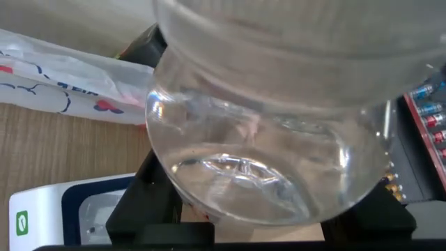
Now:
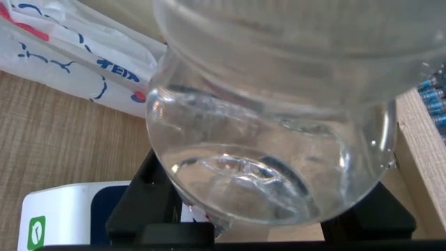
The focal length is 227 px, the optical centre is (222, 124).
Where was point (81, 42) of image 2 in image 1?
[40, 72]
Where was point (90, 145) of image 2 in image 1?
[63, 149]
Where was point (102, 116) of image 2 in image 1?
[71, 124]
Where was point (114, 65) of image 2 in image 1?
[73, 86]
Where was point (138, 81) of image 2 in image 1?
[97, 95]
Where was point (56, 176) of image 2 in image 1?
[35, 178]
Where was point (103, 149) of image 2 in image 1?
[75, 152]
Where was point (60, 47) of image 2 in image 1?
[24, 76]
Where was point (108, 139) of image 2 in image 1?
[79, 142]
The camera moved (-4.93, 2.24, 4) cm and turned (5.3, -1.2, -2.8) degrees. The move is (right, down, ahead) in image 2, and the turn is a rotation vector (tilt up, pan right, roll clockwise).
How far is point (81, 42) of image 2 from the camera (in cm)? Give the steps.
Match in image 1: (40, 72)
Lens distortion: small
Without the rotation = (40, 72) rotated by (-5.3, 1.2, 2.8) degrees = (53, 86)
Shift in y = 86 - 42 = 44 px
Pixels from centre = 86 - 124 = -38 px
Depth = (focal length · move down - pixels from centre · move ahead) / shift = (227 · 2.24 - (-38) · 4) / 44 = (508.48 - (-152)) / 44 = 660.48 / 44 = 15.0 cm
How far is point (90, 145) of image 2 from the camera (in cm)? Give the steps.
Match in image 1: (63, 149)
Lens distortion: small
Without the rotation = (63, 149) rotated by (-5.3, 1.2, 2.8) degrees = (66, 162)
Shift in x = 66 - 90 = -24 px
Pixels from centre = 66 - 222 = -156 px
Depth = (focal length · move right - pixels from centre · move ahead) / shift = (227 · (-4.93) - (-156) · 4) / (-24) = (-1119.11 - (-624)) / (-24) = -495.11 / (-24) = 20.6 cm
